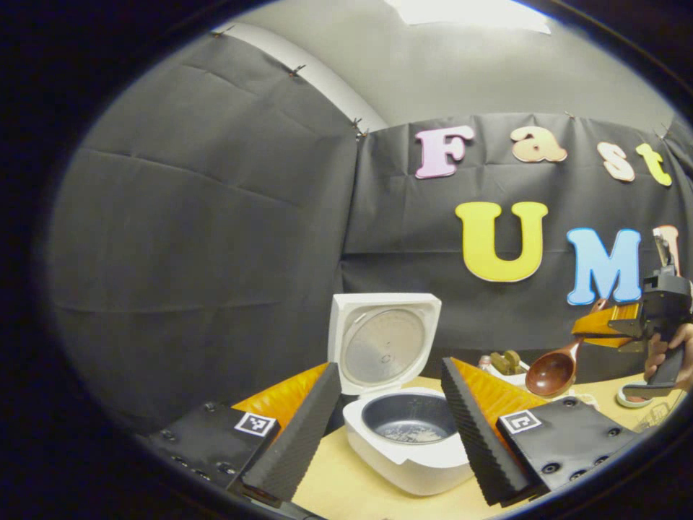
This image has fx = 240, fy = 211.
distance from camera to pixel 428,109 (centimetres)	239.9
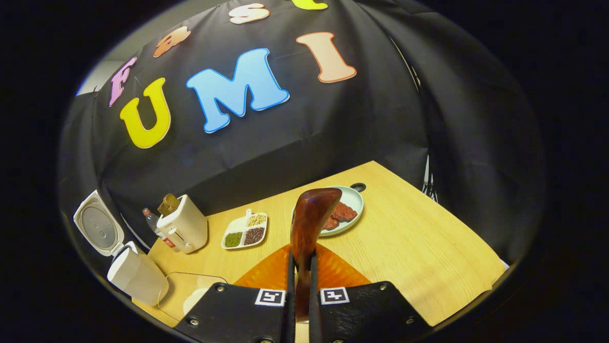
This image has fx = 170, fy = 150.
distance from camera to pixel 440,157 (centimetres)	53.6
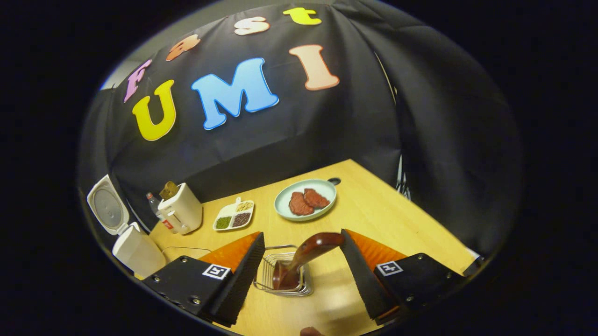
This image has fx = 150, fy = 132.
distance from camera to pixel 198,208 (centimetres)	56.9
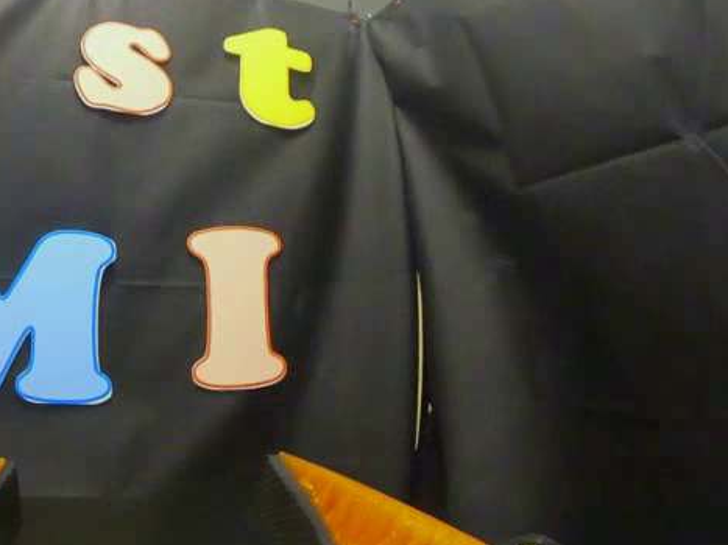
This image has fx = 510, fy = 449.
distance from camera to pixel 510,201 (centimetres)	84.1
